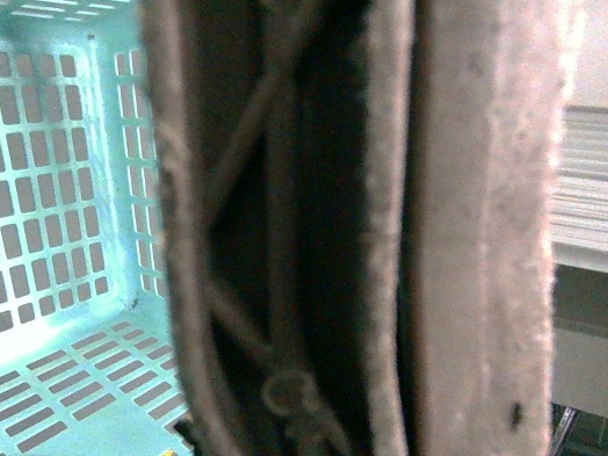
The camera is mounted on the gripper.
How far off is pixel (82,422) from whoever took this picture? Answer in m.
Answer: 0.258
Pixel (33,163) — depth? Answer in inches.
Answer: 11.0
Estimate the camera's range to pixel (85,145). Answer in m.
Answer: 0.299
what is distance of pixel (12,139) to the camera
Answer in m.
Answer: 0.269
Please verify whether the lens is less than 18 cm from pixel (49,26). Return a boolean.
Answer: False
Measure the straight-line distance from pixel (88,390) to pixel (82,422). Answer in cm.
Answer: 2.5
